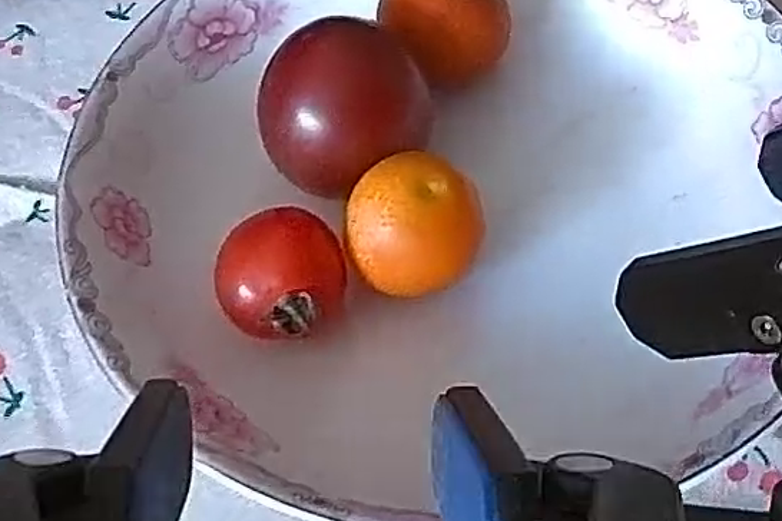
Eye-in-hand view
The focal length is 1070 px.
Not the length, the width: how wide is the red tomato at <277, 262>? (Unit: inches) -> 1.1 inches.
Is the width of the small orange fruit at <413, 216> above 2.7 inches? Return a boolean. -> False
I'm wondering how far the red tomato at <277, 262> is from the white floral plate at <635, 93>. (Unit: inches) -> 4.3 inches.
